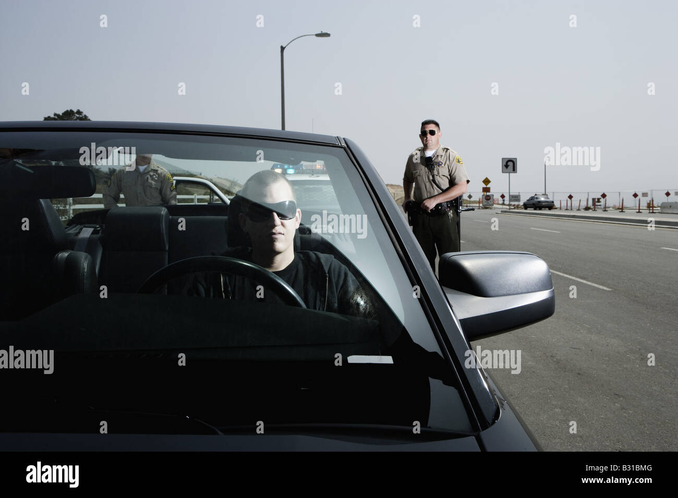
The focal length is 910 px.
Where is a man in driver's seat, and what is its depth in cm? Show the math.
Pixel: (280, 256)
Endpoints: (240, 218), (368, 315)
Size in pixels = √((368 − 240)² + (315 − 218)²) = 161 px
Actual size ≈ 42.4 cm
Distance = focal length × actual size ÷ size in pixels = 910 × 42.4 ÷ 161 = 239.7 cm
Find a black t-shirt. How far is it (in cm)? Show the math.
Pixel: (300, 275)
Endpoints: (187, 279), (373, 298)
Size in pixels = √((373 − 187)² + (298 − 279)²) = 187 px
Actual size ≈ 47.7 cm
Distance = focal length × actual size ÷ size in pixels = 910 × 47.7 ÷ 187 = 232.1 cm
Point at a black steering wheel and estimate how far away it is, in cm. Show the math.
Pixel: (223, 268)
Endpoints: (146, 279), (298, 294)
Size in pixels = √((298 − 146)² + (294 − 279)²) = 153 px
Actual size ≈ 39.3 cm
Distance = focal length × actual size ÷ size in pixels = 910 × 39.3 ÷ 153 = 233.7 cm
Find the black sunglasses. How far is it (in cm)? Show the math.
Pixel: (270, 209)
Endpoints: (244, 213), (295, 209)
Size in pixels = √((295 − 244)² + (213 − 209)²) = 51 px
Actual size ≈ 13.6 cm
Distance = focal length × actual size ÷ size in pixels = 910 × 13.6 ÷ 51 = 242.7 cm
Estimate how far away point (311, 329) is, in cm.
220.3
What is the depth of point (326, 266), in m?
2.386
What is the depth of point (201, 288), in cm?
233.9
